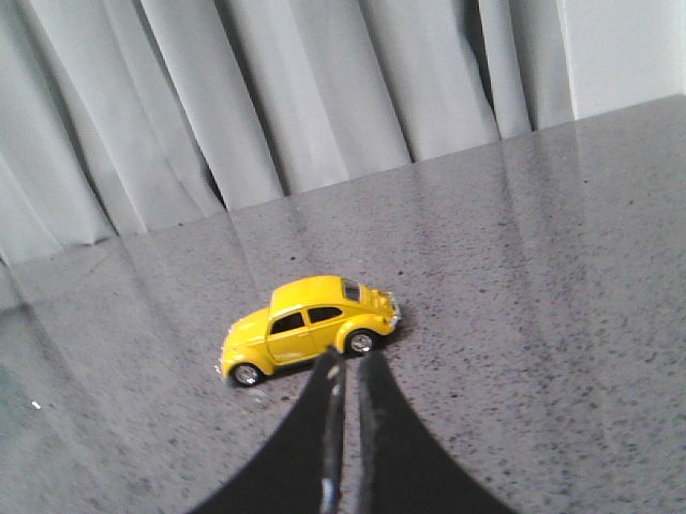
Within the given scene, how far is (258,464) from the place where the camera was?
2.83 inches

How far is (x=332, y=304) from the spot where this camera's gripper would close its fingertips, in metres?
0.173

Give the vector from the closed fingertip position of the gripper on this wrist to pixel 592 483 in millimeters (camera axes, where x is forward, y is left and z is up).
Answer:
(72, -87, -53)

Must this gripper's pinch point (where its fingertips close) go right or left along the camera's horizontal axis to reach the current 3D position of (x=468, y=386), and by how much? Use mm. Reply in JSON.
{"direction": "right", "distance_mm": 58}

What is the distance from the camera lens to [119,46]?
0.579m

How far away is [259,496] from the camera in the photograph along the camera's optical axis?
6.4 cm

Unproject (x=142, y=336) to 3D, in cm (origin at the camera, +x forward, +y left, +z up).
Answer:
(40.2, 15.6, -6.9)

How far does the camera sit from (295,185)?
656 millimetres

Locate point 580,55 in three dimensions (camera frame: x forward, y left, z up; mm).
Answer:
(561, -247, 202)

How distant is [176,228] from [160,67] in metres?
0.189

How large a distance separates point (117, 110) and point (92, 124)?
0.072 metres

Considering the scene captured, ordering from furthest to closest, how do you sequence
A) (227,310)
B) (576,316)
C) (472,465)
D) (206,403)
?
1. (227,310)
2. (206,403)
3. (576,316)
4. (472,465)

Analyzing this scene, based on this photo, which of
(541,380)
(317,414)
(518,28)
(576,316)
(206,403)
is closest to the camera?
(317,414)

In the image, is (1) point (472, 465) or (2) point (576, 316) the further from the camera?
(2) point (576, 316)

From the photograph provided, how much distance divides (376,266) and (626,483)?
234 millimetres

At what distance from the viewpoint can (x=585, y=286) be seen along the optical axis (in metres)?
0.301

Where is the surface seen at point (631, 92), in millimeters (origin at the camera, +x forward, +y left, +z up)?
(573, -308, 166)

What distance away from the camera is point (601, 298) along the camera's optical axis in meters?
0.287

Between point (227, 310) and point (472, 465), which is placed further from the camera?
point (227, 310)

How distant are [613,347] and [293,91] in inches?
18.13

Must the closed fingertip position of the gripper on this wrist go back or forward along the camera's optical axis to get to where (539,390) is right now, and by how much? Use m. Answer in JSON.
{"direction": "forward", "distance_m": 0.120}

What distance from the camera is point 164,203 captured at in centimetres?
66.3

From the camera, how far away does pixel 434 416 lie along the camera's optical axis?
24.2 cm

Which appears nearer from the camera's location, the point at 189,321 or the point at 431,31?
the point at 189,321

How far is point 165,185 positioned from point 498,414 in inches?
20.89

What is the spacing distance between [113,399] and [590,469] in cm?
27.2

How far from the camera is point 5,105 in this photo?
635 millimetres
